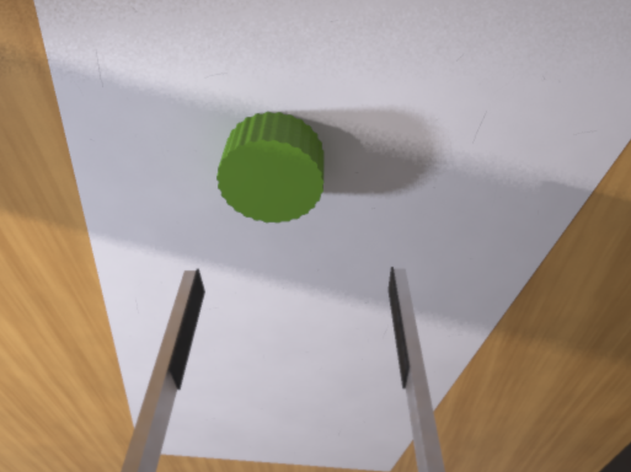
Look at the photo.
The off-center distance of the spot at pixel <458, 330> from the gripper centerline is 10.2 cm right.
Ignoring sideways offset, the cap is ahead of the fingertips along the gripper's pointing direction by 5.7 cm.
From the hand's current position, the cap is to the left.
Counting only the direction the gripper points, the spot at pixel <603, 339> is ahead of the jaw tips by 8.0 cm.
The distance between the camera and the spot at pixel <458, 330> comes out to 30.0 cm.
